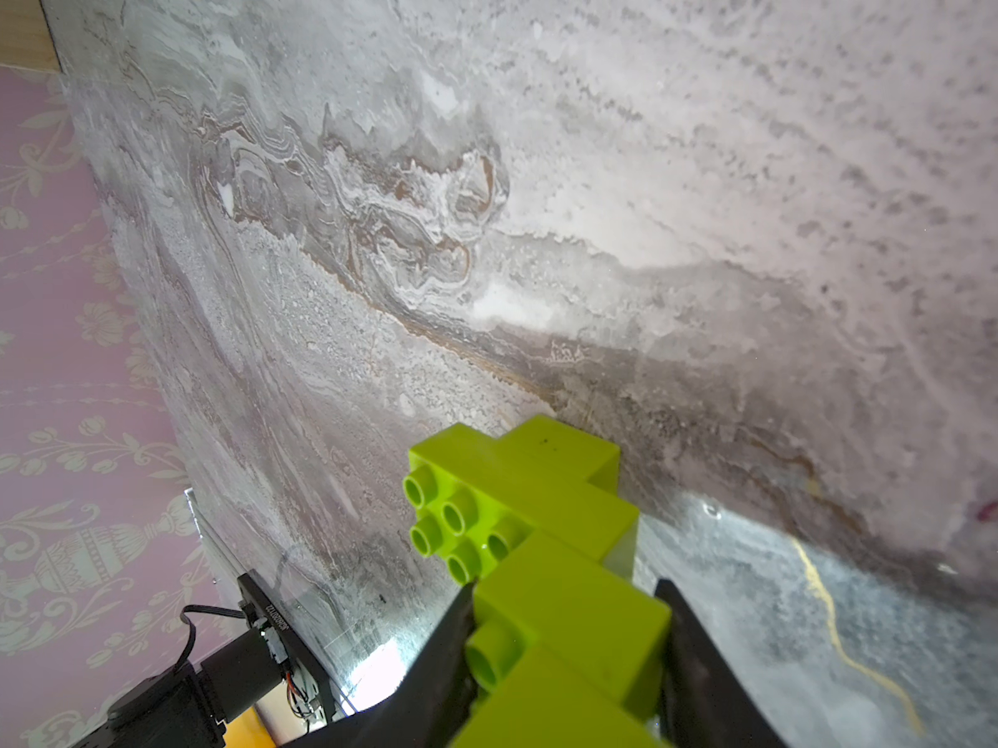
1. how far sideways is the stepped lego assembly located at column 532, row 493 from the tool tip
Left: 0.008 metres.
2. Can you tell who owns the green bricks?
No, I can't tell who owns the green bricks from the photo.
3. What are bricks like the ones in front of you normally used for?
They are toy building bricks, normally snapped together to build models and structures.
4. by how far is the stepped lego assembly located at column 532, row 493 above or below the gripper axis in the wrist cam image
Up: 0.016 metres.
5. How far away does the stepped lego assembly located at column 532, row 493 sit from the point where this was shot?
Around 0.103 metres.
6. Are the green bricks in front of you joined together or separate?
Joined together
